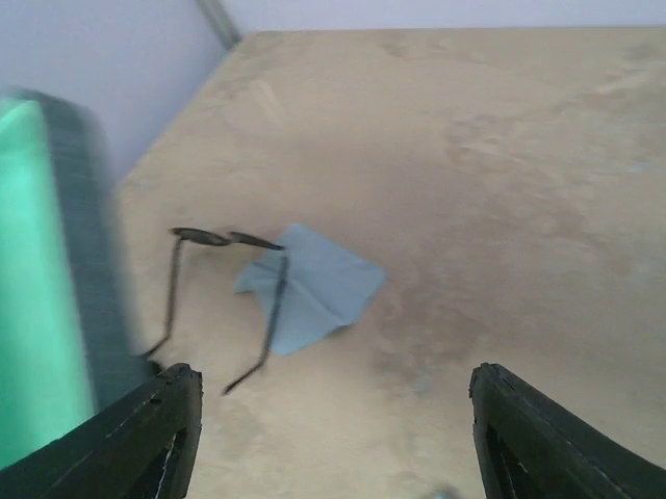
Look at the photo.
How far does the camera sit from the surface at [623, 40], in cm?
roughly 42 centimeters
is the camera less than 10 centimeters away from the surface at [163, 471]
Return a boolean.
true
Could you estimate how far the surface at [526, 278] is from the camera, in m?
roughly 0.33 meters
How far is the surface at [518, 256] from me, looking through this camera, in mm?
roughly 337 millimeters
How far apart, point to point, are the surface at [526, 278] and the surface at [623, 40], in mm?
roughly 295 millimeters
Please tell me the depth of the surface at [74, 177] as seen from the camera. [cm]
roughly 11 centimeters
